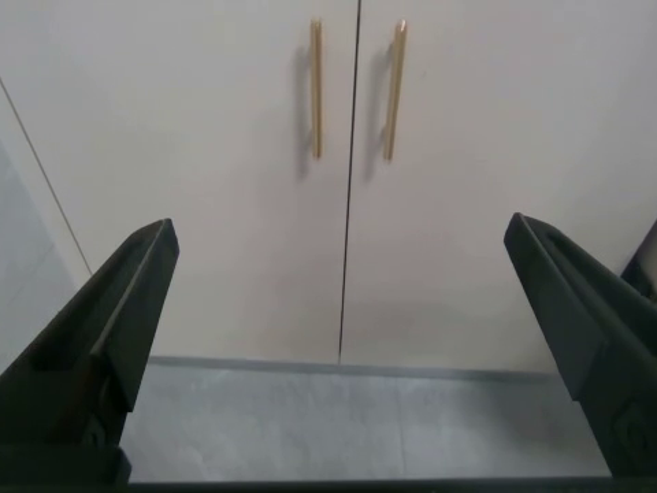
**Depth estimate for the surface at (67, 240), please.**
53.4 cm

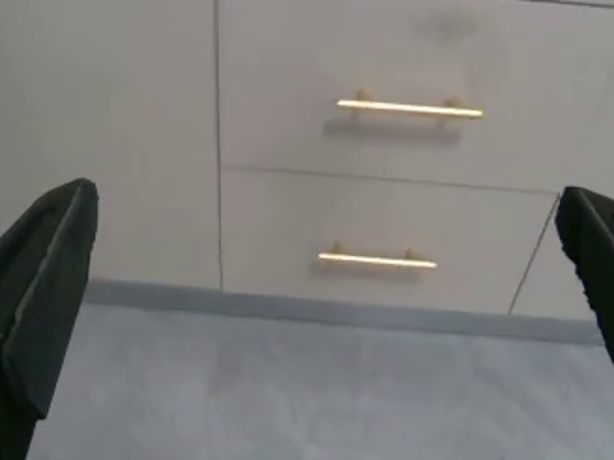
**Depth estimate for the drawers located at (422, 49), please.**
55.0 cm

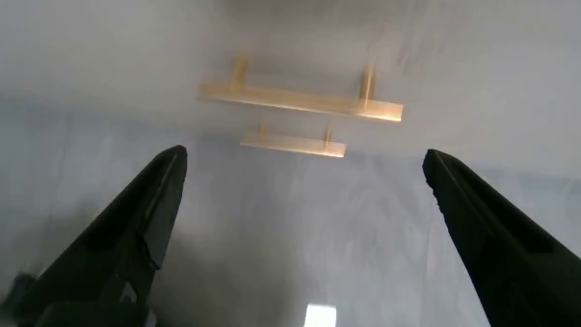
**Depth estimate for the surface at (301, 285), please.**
60.2 cm

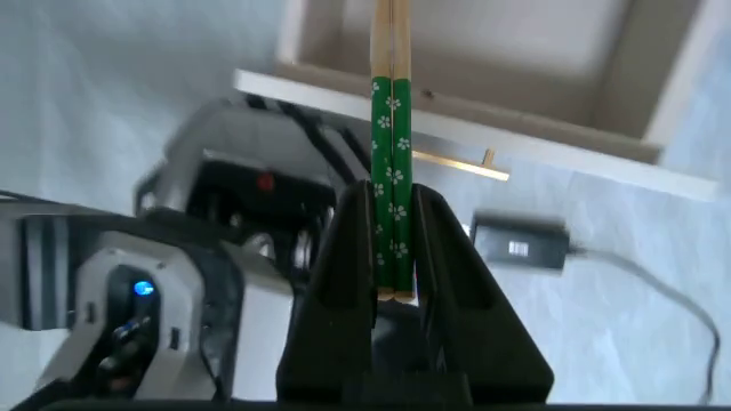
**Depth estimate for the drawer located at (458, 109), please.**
32.8 cm

